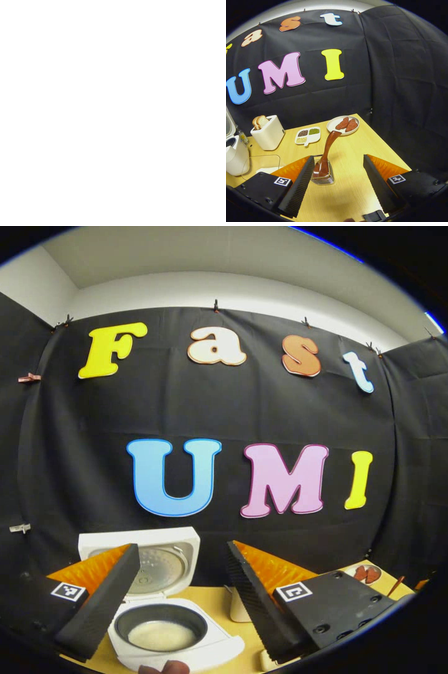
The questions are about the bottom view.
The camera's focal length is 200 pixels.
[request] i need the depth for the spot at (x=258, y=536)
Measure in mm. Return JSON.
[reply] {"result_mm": 681}
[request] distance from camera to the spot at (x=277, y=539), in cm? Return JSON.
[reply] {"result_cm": 69.0}
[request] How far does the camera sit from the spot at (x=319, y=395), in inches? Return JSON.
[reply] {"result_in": 30.1}
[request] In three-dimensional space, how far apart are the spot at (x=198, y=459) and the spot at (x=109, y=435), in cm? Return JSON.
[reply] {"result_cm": 33.7}
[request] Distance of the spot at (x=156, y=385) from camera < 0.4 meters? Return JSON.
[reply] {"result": false}
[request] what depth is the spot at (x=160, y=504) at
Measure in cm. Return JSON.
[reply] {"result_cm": 63.2}
